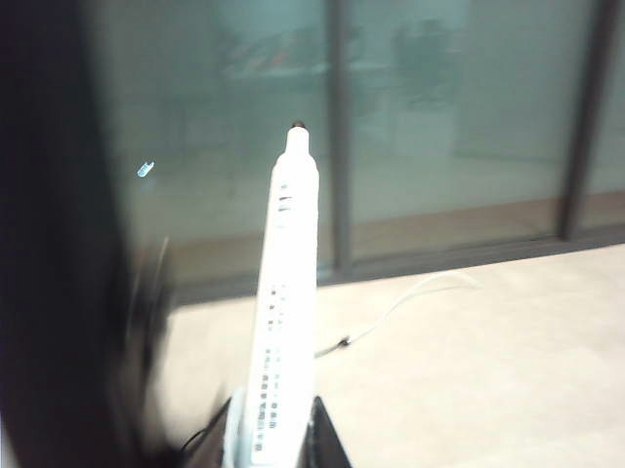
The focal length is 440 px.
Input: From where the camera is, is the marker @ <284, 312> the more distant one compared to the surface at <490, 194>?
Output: no
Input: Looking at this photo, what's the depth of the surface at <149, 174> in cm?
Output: Depth: 142 cm.
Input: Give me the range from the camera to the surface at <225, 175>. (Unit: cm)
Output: Roughly 147 cm.
